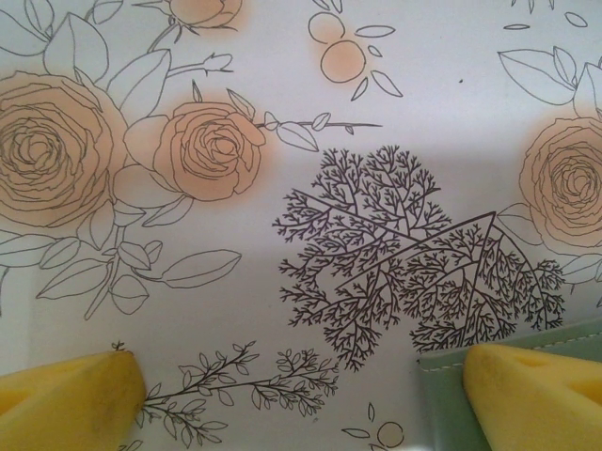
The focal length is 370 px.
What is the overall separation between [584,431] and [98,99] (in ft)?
0.405

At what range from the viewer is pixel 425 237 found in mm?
101

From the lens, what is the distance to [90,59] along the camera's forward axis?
0.301 ft

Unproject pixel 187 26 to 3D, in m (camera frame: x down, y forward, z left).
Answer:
(-0.052, 0.094, 0.030)

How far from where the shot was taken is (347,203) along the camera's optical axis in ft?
0.323

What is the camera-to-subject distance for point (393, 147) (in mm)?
100

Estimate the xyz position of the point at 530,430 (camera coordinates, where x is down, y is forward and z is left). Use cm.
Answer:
(4.2, 7.4, -4.6)

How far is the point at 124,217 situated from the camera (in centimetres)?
9.2

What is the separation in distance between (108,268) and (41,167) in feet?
0.098

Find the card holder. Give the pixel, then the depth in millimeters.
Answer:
(447, 400), 98 millimeters

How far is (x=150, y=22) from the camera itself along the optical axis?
0.306ft

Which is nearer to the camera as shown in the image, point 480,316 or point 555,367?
point 555,367

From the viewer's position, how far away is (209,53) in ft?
0.311

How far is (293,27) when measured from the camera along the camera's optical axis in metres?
0.097

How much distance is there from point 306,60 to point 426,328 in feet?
0.262

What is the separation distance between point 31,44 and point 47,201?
0.129ft
